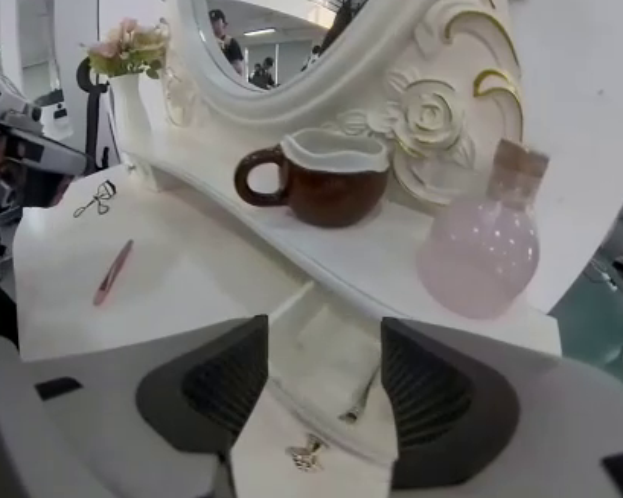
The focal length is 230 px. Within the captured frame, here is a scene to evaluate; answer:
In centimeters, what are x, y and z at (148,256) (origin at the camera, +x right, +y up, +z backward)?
(-22.6, -1.7, -28.7)

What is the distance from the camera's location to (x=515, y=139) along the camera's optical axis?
13.2 cm

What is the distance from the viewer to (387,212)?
8.86 inches

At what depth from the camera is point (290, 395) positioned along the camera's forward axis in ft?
0.555

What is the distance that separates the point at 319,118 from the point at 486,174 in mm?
186

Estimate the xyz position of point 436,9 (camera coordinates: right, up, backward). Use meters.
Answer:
(0.101, 0.189, -0.110)

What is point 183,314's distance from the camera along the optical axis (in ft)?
0.758

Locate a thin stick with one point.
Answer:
[360, 395]

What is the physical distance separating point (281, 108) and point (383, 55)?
139 millimetres

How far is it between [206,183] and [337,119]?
6.93 inches

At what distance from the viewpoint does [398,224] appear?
0.210 m

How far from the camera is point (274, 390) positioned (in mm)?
175

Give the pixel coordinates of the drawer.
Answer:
(293, 497)

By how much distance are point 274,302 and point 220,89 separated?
12.93 inches

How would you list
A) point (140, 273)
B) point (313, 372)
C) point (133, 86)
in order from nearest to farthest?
1. point (313, 372)
2. point (140, 273)
3. point (133, 86)

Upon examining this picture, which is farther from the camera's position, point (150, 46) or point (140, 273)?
point (150, 46)

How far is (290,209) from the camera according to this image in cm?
22.3

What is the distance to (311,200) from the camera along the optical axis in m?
0.179

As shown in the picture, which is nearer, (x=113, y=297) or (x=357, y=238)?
(x=357, y=238)
